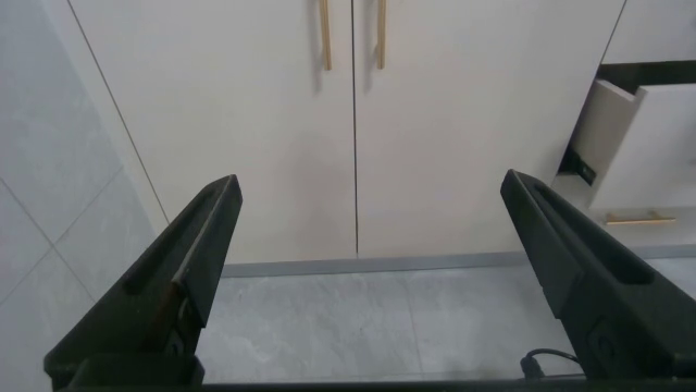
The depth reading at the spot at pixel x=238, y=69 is 56.0 centimetres.
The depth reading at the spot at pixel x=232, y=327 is 84.4 centimetres.
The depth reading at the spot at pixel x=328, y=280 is 95.1 centimetres.
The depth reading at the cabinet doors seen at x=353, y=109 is 61.2 centimetres.
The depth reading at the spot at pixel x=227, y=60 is 55.0 centimetres.
